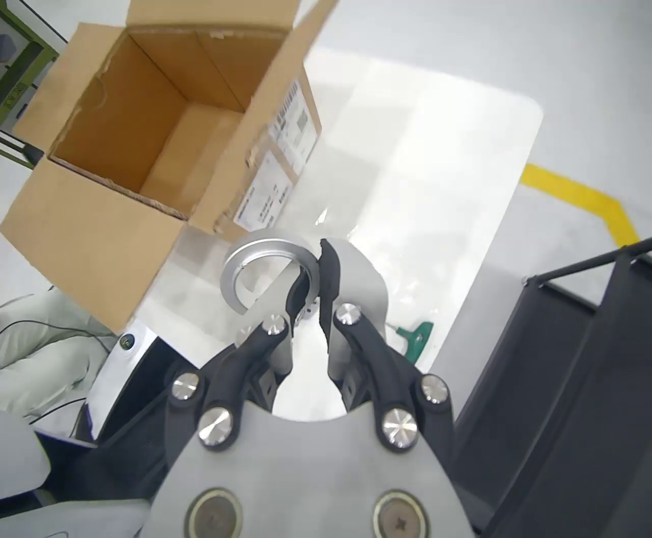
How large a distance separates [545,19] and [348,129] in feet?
5.18

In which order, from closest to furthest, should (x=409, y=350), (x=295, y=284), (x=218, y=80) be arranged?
(x=295, y=284), (x=409, y=350), (x=218, y=80)

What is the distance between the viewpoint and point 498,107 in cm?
34.2

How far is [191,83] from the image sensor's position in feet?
1.34

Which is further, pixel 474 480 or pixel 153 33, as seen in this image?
pixel 474 480

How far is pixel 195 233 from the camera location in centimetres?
43.0

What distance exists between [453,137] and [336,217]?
0.21m

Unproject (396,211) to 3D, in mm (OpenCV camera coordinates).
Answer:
(118, -69, 352)

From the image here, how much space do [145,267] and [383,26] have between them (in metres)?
1.65

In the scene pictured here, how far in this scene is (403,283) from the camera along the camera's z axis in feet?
1.09

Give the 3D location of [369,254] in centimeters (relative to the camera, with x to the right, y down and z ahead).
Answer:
(7.8, -0.5, 35.1)

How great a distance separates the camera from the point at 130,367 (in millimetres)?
669

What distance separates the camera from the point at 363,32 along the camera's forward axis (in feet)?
3.98

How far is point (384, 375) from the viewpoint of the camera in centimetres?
6.9

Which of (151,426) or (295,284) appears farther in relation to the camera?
(151,426)

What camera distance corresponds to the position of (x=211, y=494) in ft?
0.15

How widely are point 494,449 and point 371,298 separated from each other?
0.97m

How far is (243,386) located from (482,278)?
987 mm

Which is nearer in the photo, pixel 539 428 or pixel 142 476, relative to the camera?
pixel 142 476

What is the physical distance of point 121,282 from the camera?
0.23 meters

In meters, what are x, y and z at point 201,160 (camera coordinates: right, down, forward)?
(-0.210, -0.181, 0.445)

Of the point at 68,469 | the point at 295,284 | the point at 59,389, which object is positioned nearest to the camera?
the point at 295,284

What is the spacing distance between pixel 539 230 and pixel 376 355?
1101 millimetres
